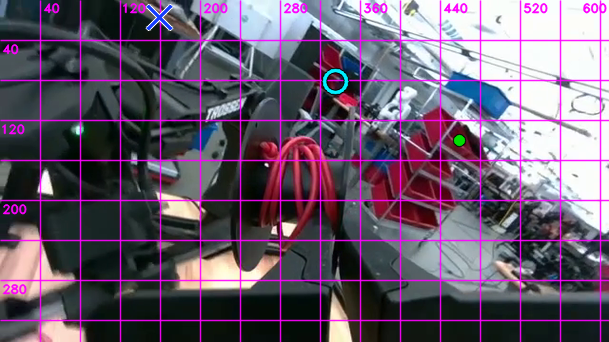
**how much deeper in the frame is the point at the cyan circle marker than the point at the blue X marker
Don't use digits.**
two hundred ninety-three centimetres

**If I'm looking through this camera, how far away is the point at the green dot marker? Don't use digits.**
three hundred twenty-seven centimetres

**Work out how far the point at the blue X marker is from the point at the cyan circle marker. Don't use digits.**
three hundred twenty-eight centimetres

